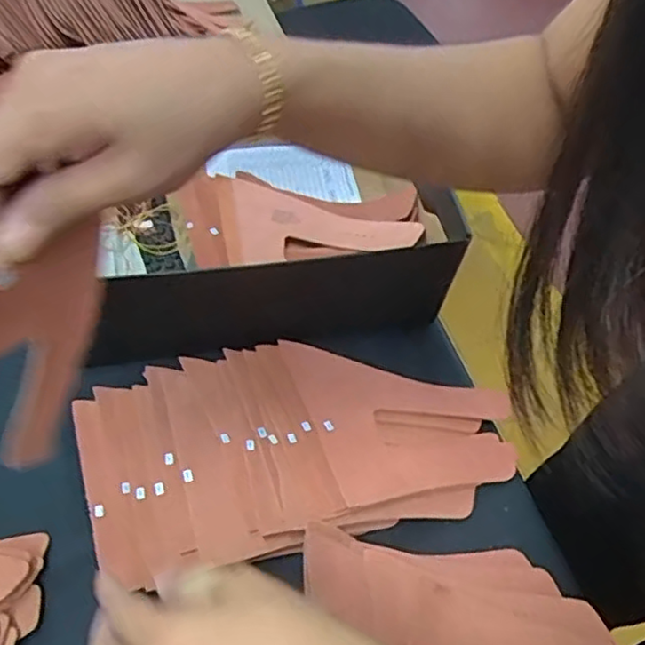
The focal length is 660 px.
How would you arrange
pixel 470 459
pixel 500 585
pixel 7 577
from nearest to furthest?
pixel 7 577
pixel 500 585
pixel 470 459

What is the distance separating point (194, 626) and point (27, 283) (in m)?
0.164

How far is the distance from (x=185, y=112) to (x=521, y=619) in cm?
37.6

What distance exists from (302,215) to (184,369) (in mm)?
175

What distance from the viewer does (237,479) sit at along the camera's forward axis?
46.7 centimetres

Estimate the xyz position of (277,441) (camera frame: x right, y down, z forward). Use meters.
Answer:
(-0.033, 0.087, 0.484)

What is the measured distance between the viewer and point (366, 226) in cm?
58.7

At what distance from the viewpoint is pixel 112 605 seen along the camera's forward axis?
0.332 metres

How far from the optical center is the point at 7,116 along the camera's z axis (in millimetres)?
229

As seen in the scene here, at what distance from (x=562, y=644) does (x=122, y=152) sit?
15.63 inches

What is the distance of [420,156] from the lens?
330mm

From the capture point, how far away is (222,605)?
0.984ft

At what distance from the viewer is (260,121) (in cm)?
27.3

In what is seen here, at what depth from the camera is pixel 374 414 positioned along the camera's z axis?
0.514 m

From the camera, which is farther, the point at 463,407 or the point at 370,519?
the point at 463,407

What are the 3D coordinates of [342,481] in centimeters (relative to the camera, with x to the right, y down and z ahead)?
(1.4, 11.3, 47.0)

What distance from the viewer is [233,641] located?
288 millimetres

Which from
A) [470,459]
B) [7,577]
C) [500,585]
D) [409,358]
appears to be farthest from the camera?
[409,358]

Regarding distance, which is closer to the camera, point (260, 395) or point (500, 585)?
point (500, 585)

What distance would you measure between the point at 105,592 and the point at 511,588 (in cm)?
26.7

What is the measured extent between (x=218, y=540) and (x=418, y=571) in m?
0.136

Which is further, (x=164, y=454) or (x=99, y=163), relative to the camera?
(x=164, y=454)

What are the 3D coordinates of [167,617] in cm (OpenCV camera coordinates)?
(-7.0, 13.3, 30.0)
